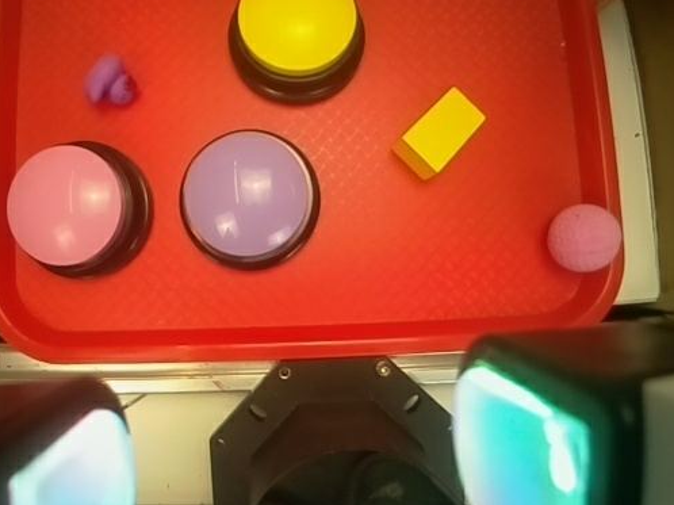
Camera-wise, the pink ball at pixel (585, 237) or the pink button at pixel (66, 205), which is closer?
pink button
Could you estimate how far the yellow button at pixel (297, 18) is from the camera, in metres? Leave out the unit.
0.247
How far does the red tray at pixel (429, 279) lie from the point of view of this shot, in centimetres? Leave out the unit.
28.5
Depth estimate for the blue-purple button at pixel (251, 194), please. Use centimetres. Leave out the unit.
24.2
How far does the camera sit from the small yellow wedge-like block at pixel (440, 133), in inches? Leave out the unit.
10.6
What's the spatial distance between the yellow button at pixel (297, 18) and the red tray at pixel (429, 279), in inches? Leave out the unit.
6.9
